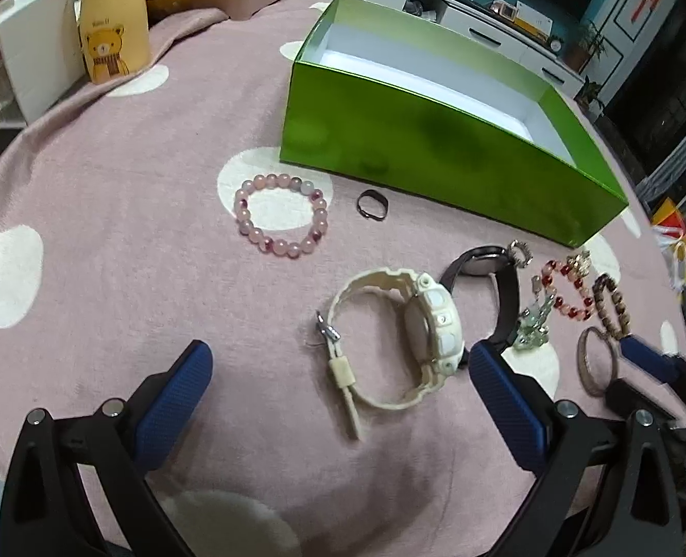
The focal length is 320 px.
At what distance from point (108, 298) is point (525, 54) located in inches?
89.35

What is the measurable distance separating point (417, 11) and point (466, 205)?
1.87 m

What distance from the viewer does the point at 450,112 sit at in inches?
5.72

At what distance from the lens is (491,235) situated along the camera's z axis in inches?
8.34

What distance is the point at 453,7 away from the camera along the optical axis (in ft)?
3.96

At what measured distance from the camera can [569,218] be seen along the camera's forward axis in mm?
202

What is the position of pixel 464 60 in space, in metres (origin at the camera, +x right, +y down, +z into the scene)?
(0.137, -0.238, 0.271)

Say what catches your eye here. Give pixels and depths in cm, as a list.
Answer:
- chunky cream watch (391,332): 16.0 cm

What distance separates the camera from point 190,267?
147 millimetres

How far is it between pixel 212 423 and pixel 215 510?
41mm

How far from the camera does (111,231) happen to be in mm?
141

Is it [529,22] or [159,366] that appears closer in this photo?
[159,366]

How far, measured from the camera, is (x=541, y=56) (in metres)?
1.35

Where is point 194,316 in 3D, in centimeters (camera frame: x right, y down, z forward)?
(-7.0, 1.9, 13.7)

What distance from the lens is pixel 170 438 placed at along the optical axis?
75mm

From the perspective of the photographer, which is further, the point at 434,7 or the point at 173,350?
the point at 434,7

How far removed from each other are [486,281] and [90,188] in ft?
0.86

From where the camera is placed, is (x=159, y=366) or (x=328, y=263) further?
(x=328, y=263)
